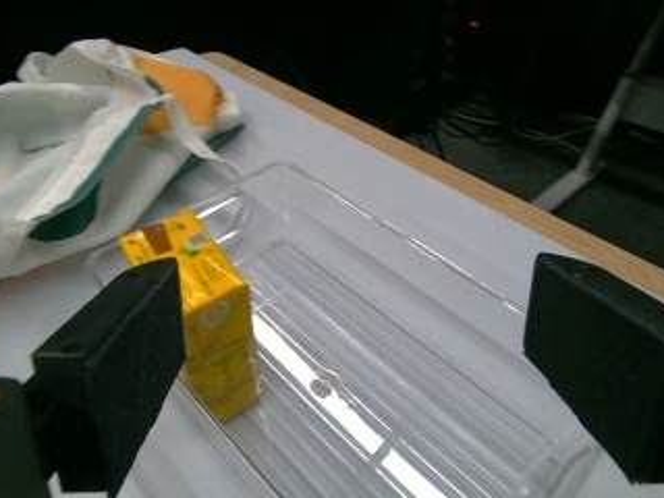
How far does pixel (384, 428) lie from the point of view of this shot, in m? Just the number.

0.280

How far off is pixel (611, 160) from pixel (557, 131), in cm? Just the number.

23.5

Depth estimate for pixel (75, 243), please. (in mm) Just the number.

323

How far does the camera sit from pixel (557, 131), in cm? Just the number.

189.2

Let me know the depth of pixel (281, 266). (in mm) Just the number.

372

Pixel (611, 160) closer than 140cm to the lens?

No

